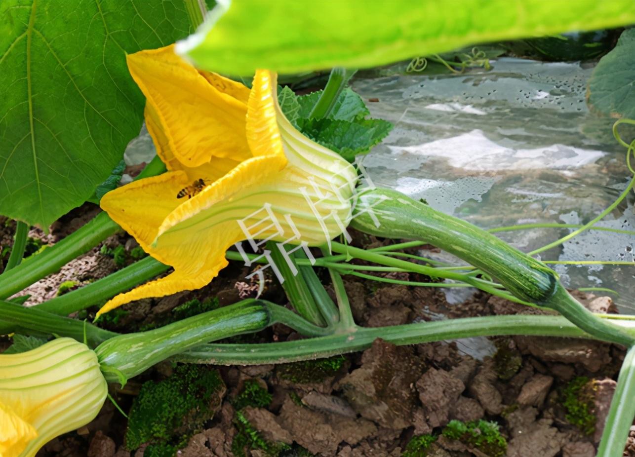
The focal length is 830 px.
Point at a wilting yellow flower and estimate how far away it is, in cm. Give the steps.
Position in the image: (227, 172)
Opposite edges: (159, 155), (349, 212)
Size in pixels = √((349 − 159)² + (212 − 155)²) = 198 px
Actual size ≈ 9.0 cm
Depth = focal length × actual size ÷ size in pixels = 830 × 9.0 ÷ 198 = 37.7 cm
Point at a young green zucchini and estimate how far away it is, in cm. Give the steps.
Position in the image: (177, 338)
Opposite edges: (101, 363), (266, 309)
Size in pixels = √((266 − 101)² + (363 − 309)²) = 174 px
Actual size ≈ 9.5 cm
Depth = focal length × actual size ÷ size in pixels = 830 × 9.5 ÷ 174 = 45.3 cm
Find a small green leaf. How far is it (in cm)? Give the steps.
Position in the image: (346, 134)
Opposite edges: (300, 130), (384, 136)
Size in pixels = √((384 − 300)² + (136 − 130)²) = 84 px
Actual size ≈ 4.2 cm
Depth = focal length × actual size ÷ size in pixels = 830 × 4.2 ÷ 84 = 41.5 cm
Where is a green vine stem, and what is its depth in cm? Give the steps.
Position in the image: (385, 334)
Opposite edges: (176, 359), (592, 337)
Size in pixels = √((592 − 176)² + (359 − 337)²) = 417 px
Actual size ≈ 24.0 cm
Depth = focal length × actual size ÷ size in pixels = 830 × 24.0 ÷ 417 = 47.8 cm
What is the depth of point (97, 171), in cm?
47.7
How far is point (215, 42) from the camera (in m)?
0.209
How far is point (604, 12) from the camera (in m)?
0.219
